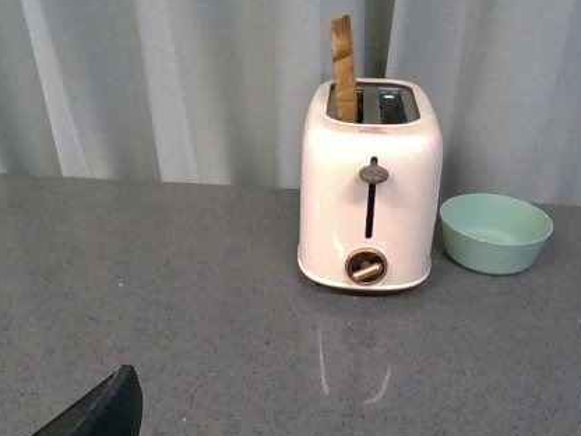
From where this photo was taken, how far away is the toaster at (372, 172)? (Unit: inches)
About 18 inches.
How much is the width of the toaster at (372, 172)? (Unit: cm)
About 12 centimetres.
